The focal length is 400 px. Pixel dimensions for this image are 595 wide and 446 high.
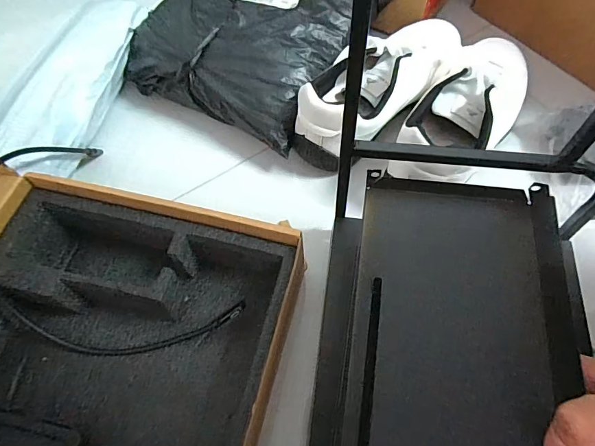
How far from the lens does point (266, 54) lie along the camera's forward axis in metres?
0.448

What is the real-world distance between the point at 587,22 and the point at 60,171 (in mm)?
626

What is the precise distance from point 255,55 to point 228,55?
1.22 inches

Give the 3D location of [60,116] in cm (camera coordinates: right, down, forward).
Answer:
(-24.2, -10.9, 42.8)

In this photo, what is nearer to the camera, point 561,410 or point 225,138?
point 561,410

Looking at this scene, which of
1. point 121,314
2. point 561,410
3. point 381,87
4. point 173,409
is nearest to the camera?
point 561,410

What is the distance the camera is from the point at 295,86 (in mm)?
444

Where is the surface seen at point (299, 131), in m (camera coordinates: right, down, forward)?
(0.003, -0.098, 0.428)

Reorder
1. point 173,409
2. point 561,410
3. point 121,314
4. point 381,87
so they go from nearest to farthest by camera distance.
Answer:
point 561,410, point 173,409, point 121,314, point 381,87

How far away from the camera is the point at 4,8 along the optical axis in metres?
0.660

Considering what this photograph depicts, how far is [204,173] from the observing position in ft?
1.575

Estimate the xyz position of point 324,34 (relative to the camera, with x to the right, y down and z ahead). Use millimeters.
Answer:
(32, -220, 468)

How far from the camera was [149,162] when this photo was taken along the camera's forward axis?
488 millimetres

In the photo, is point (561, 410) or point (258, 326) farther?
point (258, 326)

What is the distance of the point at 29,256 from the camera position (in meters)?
0.364

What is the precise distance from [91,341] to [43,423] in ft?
0.226

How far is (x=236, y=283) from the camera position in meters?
0.387

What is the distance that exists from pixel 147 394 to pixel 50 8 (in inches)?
25.71

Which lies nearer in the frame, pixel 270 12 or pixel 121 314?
pixel 121 314

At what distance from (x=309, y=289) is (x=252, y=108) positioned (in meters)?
0.204

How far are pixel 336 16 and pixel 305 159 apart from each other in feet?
0.592

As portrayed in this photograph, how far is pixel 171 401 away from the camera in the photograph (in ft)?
1.128

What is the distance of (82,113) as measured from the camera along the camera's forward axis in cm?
44.4
